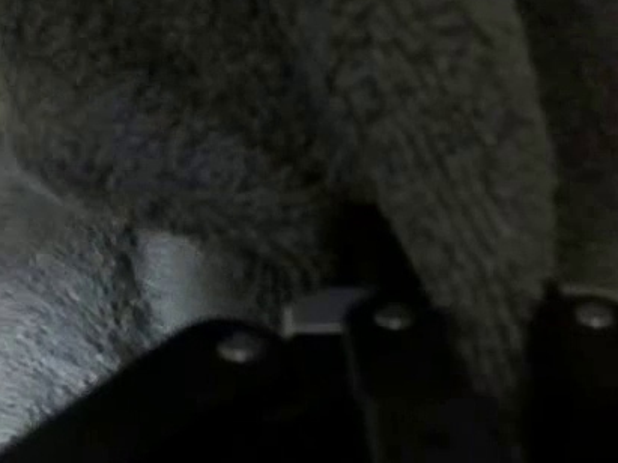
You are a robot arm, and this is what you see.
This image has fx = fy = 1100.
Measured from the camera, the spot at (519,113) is 14.2 cm away.
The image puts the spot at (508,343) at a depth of 13.6 cm.
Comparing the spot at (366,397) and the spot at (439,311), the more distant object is the spot at (439,311).
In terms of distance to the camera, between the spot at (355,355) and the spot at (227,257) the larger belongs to the spot at (227,257).
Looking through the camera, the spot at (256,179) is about 16.7 cm away.
